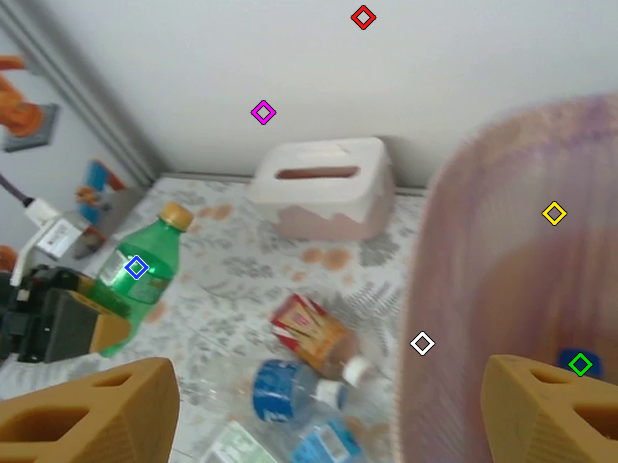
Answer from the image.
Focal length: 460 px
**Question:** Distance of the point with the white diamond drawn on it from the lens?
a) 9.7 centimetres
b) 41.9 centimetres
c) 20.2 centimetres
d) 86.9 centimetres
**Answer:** c)

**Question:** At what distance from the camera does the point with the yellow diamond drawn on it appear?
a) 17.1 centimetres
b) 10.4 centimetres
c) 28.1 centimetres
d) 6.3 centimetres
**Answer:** c)

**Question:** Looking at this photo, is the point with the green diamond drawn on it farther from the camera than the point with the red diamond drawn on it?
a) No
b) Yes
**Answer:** a)

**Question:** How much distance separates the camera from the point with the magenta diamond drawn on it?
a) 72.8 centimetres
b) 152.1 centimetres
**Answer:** a)

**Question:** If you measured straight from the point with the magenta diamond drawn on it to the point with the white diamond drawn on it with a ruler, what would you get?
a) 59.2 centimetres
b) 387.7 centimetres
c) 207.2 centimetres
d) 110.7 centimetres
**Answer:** a)

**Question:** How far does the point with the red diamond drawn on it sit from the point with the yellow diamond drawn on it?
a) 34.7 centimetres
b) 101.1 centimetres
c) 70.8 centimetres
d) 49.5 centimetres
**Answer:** a)

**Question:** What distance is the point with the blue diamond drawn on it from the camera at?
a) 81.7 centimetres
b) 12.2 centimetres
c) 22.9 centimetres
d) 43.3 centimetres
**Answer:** d)

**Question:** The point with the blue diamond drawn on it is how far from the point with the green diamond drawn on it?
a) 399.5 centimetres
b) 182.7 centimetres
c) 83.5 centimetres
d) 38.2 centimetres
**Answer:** d)

